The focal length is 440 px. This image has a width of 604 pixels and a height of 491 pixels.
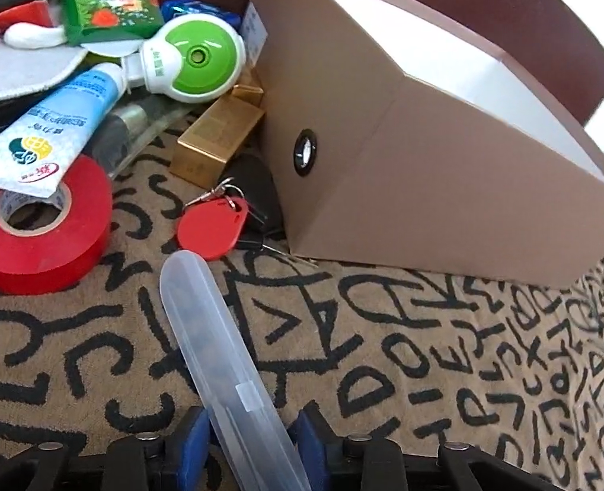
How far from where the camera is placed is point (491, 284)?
321 mm

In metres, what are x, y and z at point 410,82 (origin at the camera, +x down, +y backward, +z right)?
(-0.068, -0.170, 0.045)

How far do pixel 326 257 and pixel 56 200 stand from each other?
0.15 m

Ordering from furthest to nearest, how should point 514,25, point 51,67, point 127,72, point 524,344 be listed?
1. point 514,25
2. point 524,344
3. point 127,72
4. point 51,67

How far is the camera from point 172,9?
1.037 feet

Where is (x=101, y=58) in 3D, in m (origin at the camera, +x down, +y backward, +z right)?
(-0.123, -0.243, -0.122)

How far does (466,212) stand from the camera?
0.25m

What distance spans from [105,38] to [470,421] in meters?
0.31

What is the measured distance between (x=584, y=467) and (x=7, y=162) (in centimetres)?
37.6

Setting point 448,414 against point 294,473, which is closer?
point 294,473

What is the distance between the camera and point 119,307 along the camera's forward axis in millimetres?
173

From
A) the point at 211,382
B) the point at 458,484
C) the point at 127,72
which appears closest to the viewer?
the point at 458,484

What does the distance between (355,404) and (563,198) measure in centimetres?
19.2

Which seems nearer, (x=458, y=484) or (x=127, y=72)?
(x=458, y=484)

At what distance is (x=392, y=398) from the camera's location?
204mm

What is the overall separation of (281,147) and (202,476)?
196mm

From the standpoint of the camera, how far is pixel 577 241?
1.003 ft

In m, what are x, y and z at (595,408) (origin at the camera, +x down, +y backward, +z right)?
(0.118, -0.281, 0.241)

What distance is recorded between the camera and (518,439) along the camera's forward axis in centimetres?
22.2

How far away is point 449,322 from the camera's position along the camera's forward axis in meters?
0.27

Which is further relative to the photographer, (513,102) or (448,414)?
(513,102)

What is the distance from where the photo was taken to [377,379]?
0.21 m

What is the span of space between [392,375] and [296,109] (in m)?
0.16
